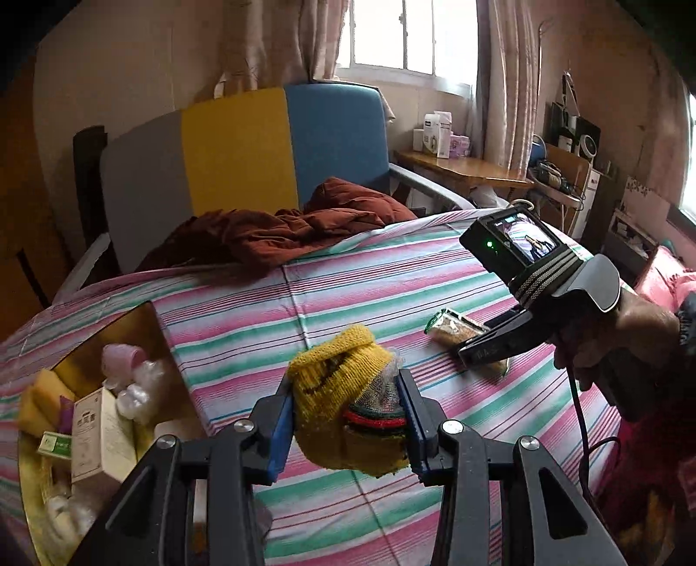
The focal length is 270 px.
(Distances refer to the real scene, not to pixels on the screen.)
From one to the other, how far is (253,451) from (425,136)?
4.697 feet

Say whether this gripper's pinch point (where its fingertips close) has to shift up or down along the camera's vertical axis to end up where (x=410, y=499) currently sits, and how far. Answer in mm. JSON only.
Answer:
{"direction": "down", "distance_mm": 113}

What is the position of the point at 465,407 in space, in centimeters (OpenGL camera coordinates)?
(11.3, -9.7, -22.3)

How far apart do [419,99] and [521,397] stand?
4.866 feet

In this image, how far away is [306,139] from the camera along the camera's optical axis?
80.0 centimetres

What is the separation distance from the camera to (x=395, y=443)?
89 mm

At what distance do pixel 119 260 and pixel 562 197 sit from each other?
2313mm

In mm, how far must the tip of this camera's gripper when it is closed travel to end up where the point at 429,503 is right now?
135

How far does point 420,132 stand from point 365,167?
0.52 m

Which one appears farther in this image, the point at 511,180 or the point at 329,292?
the point at 511,180

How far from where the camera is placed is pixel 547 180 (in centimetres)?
119.7

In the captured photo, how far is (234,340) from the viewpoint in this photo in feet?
0.94

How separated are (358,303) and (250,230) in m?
0.20

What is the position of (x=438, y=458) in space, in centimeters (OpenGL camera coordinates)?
(2.7, -4.5, -6.6)

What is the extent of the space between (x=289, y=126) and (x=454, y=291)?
80.2 centimetres

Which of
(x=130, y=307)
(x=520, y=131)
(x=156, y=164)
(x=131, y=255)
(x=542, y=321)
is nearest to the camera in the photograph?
(x=542, y=321)

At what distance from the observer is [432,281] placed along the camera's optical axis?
0.38 metres

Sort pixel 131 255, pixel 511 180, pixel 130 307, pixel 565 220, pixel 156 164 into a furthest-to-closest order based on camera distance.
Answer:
pixel 565 220, pixel 511 180, pixel 131 255, pixel 156 164, pixel 130 307

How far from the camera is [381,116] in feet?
2.78

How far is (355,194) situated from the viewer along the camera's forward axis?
65.9 centimetres

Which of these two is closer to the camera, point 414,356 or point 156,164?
point 414,356

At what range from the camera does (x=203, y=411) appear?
0.22 meters

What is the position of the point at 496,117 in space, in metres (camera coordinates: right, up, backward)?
(0.858, 1.074, -1.067)

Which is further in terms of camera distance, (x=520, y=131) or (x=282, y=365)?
(x=520, y=131)

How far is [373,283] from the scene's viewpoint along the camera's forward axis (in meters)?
0.37

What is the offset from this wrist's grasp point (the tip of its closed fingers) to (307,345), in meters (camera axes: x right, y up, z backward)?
(-0.042, -0.008, -0.152)

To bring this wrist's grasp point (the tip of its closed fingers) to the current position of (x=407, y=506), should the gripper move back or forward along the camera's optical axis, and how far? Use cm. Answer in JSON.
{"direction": "forward", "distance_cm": 2.5}
